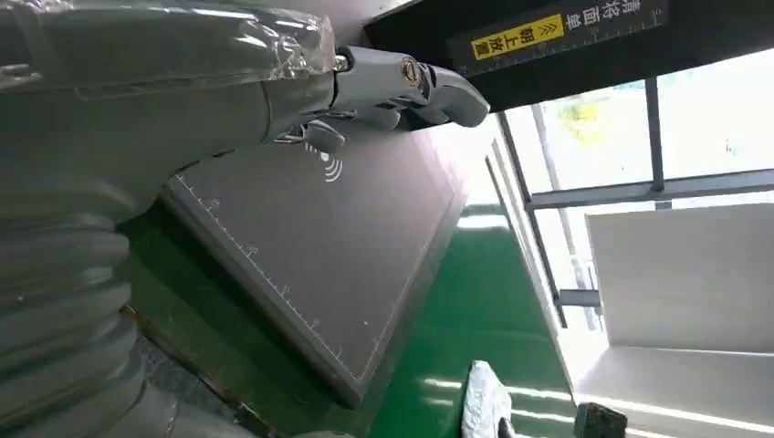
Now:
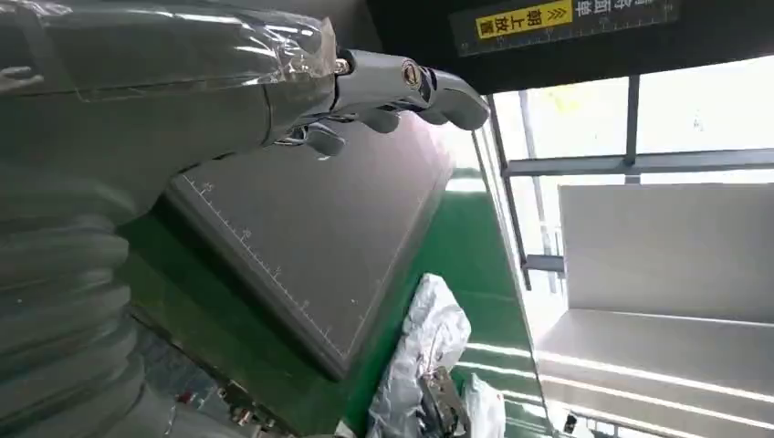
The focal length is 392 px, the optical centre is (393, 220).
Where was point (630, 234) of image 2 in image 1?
[668, 263]
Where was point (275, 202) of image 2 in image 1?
[282, 220]
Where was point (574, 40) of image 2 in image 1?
[569, 52]
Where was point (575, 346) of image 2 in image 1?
[621, 387]
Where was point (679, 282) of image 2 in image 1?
[730, 313]
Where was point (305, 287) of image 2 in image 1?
[314, 306]
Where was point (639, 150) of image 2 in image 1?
[666, 175]
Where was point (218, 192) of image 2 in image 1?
[225, 209]
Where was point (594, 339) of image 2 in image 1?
[642, 379]
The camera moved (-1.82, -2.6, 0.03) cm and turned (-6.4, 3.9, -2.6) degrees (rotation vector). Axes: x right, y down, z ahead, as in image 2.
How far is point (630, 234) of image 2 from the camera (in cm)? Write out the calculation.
Match in image 1: (668, 263)
Lens distortion: small
With the camera's turn undone = (668, 263) rotated by (6.4, -3.9, 2.6) degrees = (627, 229)
Disparity in y = 229 - 234 = -5 px, too small to triangulate
Estimated depth ≈ 268.4 cm
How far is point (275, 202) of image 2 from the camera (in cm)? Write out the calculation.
Match in image 1: (282, 220)
Lens distortion: small
With the camera's turn undone = (282, 220) rotated by (6.4, -3.9, 2.6) degrees = (253, 170)
Disparity in y = 170 - 202 = -32 px
Pixels from centre = 170 - 220 = -50 px
Depth = (focal length × move down - pixels from centre × move ahead) / disparity = (392 × (-2.6) - (-50) × 0.03) / (-32) = (-1019.2 - (-1.5)) / (-32) = -1017.7 / (-32) = 31.8 cm
